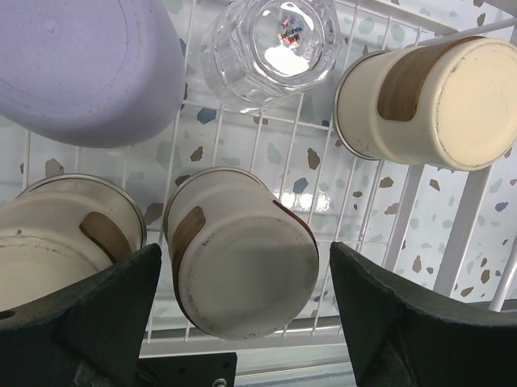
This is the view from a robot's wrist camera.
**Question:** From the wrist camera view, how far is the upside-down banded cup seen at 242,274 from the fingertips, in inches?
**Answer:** 0.7 in.

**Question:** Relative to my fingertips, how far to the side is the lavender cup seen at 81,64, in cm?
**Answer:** Left 4.0 cm.

